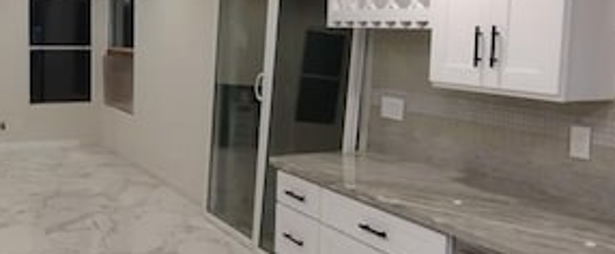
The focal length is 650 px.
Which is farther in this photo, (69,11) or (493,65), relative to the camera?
(69,11)

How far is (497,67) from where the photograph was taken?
2.63 meters

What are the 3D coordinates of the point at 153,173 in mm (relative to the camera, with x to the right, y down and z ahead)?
(-1516, 462, 6328)

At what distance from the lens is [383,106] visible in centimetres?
360

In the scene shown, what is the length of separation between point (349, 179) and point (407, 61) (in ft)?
2.65

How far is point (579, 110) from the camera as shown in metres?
2.72

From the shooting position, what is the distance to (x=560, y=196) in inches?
110

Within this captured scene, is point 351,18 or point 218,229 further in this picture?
point 218,229

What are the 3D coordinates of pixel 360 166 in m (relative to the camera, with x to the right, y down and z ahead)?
(0.23, 0.18, 3.25)

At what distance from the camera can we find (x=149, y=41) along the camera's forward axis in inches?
245

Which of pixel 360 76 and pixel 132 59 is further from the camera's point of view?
pixel 132 59

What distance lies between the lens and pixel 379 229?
106 inches

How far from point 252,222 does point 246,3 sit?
155cm

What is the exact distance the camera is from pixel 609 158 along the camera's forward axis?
104 inches

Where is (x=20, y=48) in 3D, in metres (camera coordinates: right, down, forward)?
(-3.28, -0.88, 6.99)

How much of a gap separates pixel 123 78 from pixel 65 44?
89cm

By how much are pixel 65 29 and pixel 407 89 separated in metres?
5.23

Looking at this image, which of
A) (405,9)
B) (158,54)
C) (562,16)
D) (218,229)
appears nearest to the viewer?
(562,16)

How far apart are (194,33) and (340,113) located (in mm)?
1940

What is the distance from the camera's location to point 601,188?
2.67m

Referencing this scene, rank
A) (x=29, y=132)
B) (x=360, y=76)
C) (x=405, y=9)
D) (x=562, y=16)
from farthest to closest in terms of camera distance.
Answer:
(x=29, y=132) → (x=360, y=76) → (x=405, y=9) → (x=562, y=16)

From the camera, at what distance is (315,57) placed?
4101mm

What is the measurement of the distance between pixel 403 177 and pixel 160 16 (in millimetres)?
3618
